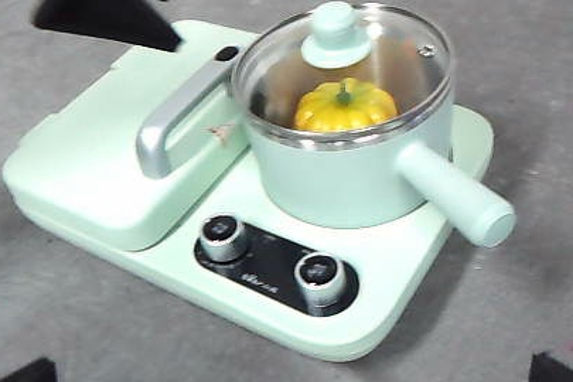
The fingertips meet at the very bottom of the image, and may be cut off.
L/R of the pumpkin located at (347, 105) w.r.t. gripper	right
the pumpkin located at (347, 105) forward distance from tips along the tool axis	38.6 centimeters
